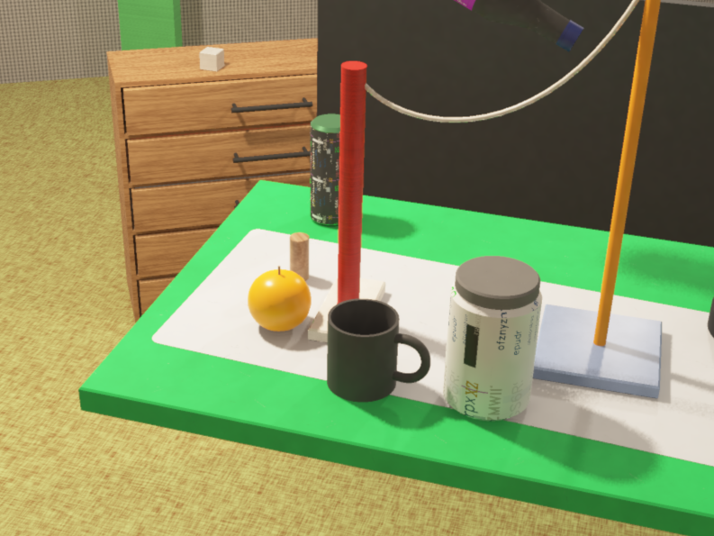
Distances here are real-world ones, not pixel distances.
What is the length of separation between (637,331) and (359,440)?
0.344m

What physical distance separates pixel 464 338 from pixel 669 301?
1.165 ft

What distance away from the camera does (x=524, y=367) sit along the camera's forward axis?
106.0 cm

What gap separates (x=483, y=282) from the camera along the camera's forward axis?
1035mm

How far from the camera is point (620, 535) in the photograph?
1931 millimetres

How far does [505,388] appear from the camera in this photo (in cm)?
106.1

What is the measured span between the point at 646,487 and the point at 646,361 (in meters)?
0.182

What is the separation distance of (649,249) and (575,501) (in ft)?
1.579

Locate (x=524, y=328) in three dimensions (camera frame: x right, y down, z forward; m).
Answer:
(0.153, 0.055, 1.034)

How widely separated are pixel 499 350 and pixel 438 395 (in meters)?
0.108

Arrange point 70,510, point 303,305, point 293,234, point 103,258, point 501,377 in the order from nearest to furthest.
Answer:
point 501,377 < point 303,305 < point 293,234 < point 70,510 < point 103,258

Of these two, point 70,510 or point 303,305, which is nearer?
point 303,305

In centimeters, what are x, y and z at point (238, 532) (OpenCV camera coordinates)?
(-20.1, 44.9, 191.4)

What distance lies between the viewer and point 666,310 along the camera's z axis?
1271mm

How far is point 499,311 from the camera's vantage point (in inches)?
40.23

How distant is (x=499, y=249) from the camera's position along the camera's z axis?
1.388 metres

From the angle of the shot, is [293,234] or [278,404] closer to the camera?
[278,404]

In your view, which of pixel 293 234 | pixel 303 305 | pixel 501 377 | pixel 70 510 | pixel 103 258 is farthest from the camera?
pixel 103 258

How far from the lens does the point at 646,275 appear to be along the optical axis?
1341 mm

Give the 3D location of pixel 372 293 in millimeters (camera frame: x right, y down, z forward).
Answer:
(17, 28, 1258)

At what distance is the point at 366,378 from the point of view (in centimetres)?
109.3

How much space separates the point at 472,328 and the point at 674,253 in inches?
18.14

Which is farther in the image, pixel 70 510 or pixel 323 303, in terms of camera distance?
pixel 70 510
